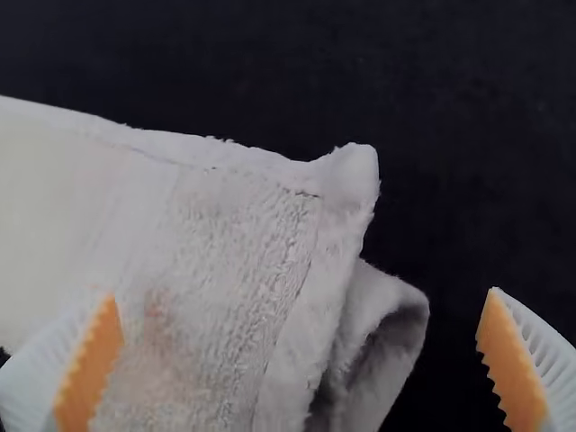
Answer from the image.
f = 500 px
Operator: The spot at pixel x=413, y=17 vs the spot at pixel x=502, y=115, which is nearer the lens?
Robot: spot at pixel x=502, y=115
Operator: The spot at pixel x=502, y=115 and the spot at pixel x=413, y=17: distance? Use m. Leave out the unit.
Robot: 0.05
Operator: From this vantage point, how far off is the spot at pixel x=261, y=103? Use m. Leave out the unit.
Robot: 0.17
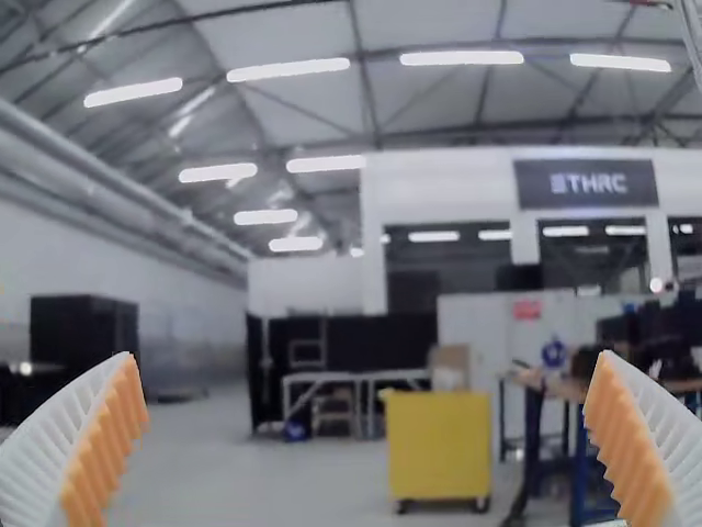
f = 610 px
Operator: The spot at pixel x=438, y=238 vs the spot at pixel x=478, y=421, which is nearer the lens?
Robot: spot at pixel x=478, y=421
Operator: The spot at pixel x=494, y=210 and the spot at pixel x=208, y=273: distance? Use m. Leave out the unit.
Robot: 4.45
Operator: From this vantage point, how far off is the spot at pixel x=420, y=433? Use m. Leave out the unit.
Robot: 4.03
